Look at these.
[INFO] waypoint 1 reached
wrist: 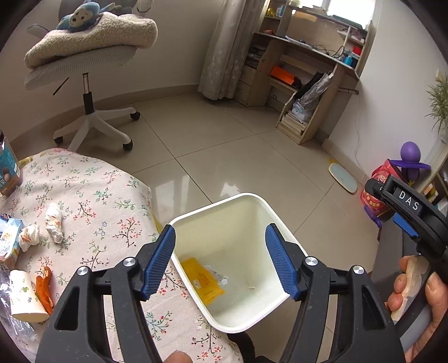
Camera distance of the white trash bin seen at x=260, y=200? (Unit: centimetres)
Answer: Roughly 36.5 cm from the viewpoint.
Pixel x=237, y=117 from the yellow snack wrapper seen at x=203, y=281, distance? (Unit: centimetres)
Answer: 116.5 cm or so.
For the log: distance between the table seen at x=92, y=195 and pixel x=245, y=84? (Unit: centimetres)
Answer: About 144.0 cm.
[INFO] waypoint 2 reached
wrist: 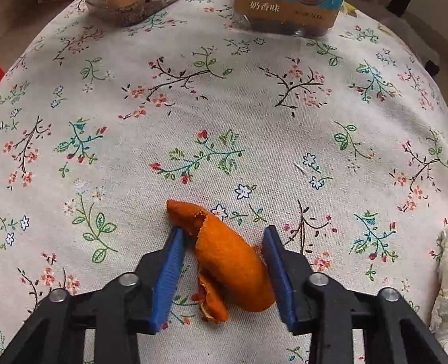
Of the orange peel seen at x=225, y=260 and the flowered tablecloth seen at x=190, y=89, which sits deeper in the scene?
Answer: The farther one is the flowered tablecloth.
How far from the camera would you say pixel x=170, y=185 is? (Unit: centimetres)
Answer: Somewhere near 13.3 cm.
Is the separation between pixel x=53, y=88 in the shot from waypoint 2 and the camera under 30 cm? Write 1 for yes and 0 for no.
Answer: 1
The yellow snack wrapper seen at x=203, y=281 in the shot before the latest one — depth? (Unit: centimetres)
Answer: Around 35.4 cm.
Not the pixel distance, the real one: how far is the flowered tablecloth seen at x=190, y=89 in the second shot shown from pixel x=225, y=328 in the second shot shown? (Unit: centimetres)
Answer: ~14.6 cm
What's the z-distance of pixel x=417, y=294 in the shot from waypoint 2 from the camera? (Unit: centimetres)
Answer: Somewhere near 11.4 cm.
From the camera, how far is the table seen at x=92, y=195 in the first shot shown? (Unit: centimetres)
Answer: Close to 27.8 cm.
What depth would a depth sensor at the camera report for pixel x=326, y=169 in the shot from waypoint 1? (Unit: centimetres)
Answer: Around 105.1 cm.
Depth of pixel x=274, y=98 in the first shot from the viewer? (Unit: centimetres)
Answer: Pixel x=274, y=98 in the first shot sits about 153.3 cm away.
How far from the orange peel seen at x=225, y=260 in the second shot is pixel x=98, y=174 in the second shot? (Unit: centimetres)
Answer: I get 9.0 cm.
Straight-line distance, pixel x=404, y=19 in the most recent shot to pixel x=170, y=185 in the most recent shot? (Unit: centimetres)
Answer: It comes to 78.0 cm.
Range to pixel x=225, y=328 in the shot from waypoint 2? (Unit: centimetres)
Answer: I'd say 10.9 cm.
